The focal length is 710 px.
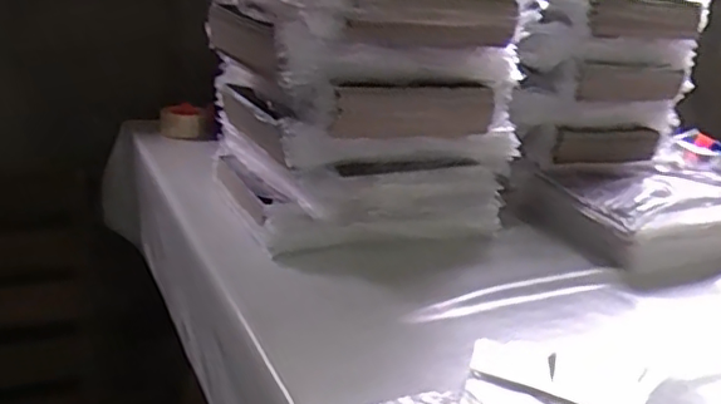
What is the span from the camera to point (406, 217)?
3.425 feet

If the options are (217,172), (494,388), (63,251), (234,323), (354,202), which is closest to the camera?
(494,388)

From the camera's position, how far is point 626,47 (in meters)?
1.296

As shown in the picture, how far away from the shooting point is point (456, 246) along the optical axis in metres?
1.104

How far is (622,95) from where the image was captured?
4.453 ft

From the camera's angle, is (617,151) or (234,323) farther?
(617,151)

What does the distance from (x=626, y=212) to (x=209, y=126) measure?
756mm

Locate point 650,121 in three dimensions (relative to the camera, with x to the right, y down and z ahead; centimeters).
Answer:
(56.9, -15.9, 140.4)

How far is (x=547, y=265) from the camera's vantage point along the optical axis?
3.407ft

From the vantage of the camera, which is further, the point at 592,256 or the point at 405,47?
the point at 592,256

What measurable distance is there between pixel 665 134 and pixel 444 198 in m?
0.626

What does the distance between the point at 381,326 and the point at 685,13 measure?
888mm

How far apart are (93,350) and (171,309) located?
0.672 m

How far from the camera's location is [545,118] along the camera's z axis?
131.7 centimetres

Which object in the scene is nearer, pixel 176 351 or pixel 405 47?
pixel 405 47

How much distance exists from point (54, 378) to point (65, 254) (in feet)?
1.023

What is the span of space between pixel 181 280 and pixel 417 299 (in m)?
0.378

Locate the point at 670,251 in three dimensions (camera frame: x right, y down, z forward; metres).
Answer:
(0.460, 0.074, 1.063)

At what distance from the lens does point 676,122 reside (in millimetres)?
1445

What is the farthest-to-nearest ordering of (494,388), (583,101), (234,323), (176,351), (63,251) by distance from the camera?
(176,351) > (63,251) > (583,101) > (234,323) > (494,388)

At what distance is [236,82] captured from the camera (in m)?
1.126

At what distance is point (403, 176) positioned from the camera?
1015mm

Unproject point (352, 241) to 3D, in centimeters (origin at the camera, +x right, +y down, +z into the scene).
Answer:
(-1.2, 5.7, 102.1)
